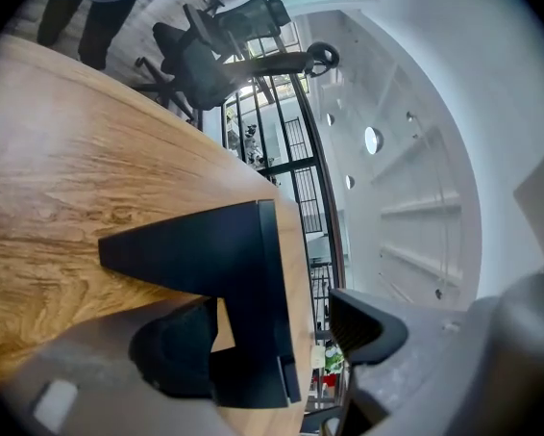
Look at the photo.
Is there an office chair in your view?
Yes, near the top.
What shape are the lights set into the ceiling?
Round
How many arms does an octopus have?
An octopus has eight arms.
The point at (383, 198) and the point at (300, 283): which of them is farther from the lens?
Of the point at (383, 198) and the point at (300, 283), the one sitting further away is the point at (383, 198).
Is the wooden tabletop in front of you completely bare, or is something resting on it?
Something dark is on it.
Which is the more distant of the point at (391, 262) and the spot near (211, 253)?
In this photo, of the point at (391, 262) and the spot near (211, 253), the more distant one is the point at (391, 262).
